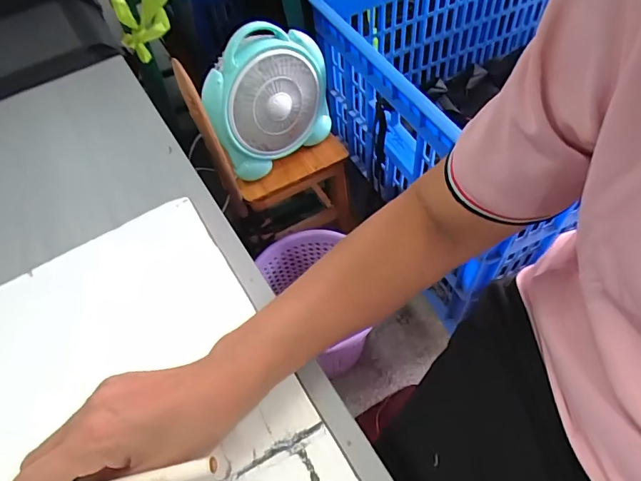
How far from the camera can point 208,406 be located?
0.267 metres

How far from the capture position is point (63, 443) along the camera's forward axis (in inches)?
9.75

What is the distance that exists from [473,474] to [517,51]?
121.8 centimetres

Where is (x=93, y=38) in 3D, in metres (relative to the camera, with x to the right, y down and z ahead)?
(-0.304, -0.271, 0.604)

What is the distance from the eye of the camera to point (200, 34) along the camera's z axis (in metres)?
1.282

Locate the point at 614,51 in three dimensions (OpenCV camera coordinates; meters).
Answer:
(0.133, -0.086, 0.203)

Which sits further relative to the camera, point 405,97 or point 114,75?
point 405,97

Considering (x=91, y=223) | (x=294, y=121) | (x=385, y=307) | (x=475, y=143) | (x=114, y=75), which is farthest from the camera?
(x=294, y=121)

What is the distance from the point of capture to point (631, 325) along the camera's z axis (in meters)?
0.255

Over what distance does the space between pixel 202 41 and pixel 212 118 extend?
2.167 feet

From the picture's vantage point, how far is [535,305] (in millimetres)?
385

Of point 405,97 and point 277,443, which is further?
point 405,97

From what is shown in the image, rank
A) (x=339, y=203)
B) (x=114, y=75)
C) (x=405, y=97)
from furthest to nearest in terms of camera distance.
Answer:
(x=339, y=203), (x=405, y=97), (x=114, y=75)

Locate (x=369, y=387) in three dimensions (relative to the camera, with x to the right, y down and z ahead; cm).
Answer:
(11.3, 34.1, 104.2)

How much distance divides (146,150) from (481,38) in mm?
1030

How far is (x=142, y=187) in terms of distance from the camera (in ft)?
1.503

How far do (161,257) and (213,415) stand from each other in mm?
174

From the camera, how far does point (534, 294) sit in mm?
391

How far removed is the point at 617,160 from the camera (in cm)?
21.0

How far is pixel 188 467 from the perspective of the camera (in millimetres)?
250

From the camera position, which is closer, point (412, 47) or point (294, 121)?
point (294, 121)

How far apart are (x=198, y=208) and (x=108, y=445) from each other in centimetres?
23.5

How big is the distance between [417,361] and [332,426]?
81.0cm
